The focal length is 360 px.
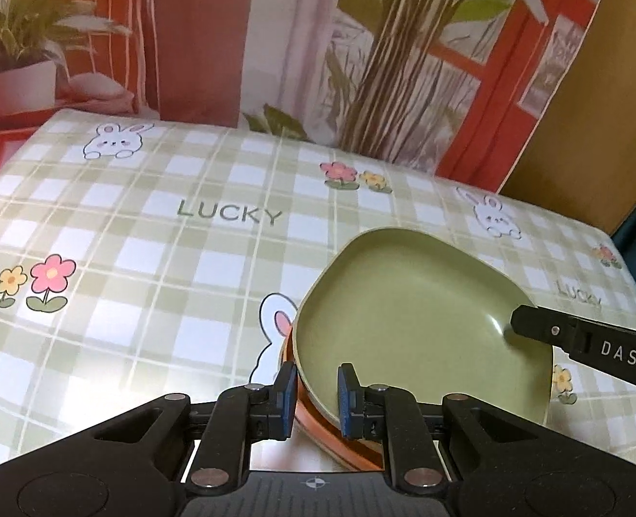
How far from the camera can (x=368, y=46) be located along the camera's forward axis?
35.2 cm

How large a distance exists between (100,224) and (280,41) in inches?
10.54

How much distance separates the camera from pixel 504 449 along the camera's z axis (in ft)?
0.197

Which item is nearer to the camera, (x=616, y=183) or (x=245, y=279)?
(x=245, y=279)

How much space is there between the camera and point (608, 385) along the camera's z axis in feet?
0.857

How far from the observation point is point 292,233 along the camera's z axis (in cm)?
30.3

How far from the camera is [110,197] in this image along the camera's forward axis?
285 mm

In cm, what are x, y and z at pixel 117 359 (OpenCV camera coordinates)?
(-12.5, 6.1, 19.4)

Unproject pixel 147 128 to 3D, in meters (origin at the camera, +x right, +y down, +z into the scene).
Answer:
(-0.200, -0.156, 0.376)

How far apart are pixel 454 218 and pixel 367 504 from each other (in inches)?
14.60

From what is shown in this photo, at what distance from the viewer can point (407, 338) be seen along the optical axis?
20.1 centimetres

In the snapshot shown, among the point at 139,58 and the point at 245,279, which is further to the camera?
the point at 139,58

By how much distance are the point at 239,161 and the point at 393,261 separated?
0.695 ft

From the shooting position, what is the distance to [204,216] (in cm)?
29.4

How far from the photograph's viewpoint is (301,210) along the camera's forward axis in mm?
326

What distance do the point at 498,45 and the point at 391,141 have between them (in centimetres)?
19.1

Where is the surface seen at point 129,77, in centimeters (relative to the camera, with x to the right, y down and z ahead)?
(-23.3, -22.8, 36.7)

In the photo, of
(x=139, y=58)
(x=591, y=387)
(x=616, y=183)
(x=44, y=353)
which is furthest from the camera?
(x=616, y=183)

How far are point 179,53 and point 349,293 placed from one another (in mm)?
347

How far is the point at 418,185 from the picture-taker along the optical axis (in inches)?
16.10

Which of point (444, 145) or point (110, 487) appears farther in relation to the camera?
point (444, 145)

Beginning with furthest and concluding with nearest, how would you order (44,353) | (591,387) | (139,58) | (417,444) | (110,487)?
(139,58)
(591,387)
(44,353)
(417,444)
(110,487)

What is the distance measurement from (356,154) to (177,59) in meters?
0.248
